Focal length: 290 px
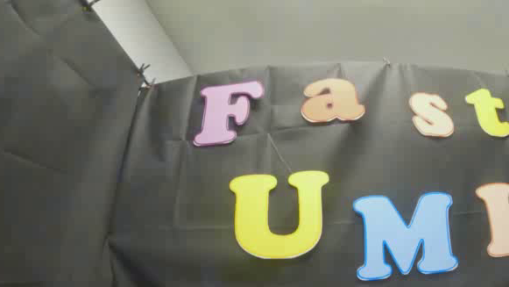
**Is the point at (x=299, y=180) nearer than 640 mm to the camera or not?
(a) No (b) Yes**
a

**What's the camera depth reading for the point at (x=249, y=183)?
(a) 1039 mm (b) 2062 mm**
a

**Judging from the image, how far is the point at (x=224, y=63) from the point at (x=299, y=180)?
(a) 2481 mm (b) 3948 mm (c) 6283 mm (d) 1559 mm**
a

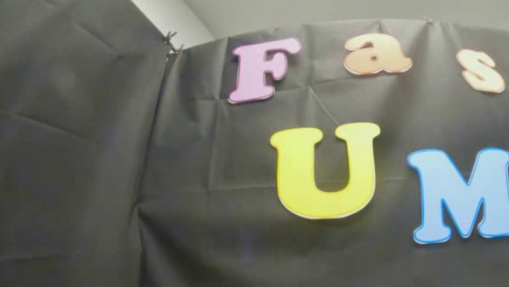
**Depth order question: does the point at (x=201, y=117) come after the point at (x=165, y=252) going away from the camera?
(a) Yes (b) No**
a

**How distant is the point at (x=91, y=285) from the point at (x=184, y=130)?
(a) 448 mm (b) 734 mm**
b

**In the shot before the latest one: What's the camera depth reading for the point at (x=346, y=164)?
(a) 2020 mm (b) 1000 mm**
b

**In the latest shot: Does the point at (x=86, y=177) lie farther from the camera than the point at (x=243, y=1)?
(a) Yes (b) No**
b

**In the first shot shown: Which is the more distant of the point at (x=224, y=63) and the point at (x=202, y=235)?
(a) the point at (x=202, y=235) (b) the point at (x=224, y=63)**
b

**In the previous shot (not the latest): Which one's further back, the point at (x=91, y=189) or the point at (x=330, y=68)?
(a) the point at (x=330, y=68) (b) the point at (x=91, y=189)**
a

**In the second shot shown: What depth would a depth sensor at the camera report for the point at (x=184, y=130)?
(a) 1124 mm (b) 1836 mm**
a

